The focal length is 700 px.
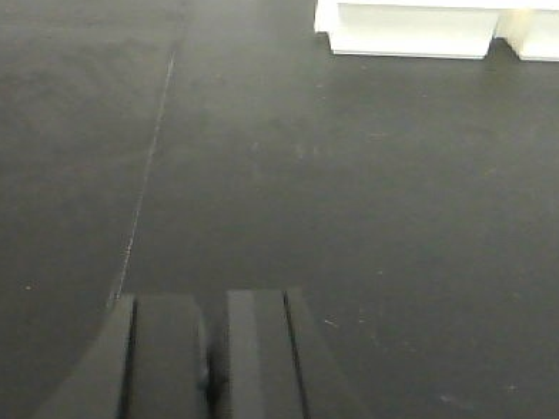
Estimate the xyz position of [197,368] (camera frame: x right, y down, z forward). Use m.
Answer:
(-0.011, 0.021, 0.092)

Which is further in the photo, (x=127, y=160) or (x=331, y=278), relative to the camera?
(x=127, y=160)

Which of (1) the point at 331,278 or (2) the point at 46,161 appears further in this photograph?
(2) the point at 46,161

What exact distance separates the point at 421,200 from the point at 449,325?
4.14 inches

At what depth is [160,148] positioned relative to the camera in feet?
1.510

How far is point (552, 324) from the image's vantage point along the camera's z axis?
0.354 m

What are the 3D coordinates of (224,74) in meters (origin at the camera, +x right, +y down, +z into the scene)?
(-0.044, -0.109, 0.561)

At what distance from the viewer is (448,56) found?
24.17 inches

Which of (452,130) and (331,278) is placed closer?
(331,278)

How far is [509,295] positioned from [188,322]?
11.74 inches

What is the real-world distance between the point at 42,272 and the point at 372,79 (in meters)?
0.325

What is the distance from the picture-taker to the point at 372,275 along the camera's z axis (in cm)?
37.2

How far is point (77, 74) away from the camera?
1.783 feet

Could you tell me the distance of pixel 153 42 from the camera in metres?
0.608

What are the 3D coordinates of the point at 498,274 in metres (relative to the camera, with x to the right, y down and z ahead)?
(0.112, 0.033, 0.382)

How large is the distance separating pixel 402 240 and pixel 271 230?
0.236 ft

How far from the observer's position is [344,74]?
573mm

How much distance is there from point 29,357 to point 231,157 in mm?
198

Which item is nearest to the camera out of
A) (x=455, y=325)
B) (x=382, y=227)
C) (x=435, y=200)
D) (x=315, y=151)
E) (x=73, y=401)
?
(x=73, y=401)

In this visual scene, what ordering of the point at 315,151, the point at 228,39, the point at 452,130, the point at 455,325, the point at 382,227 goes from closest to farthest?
1. the point at 455,325
2. the point at 382,227
3. the point at 315,151
4. the point at 452,130
5. the point at 228,39

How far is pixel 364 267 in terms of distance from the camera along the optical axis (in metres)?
0.377

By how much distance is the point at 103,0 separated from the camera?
685 mm

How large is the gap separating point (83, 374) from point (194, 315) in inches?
0.72
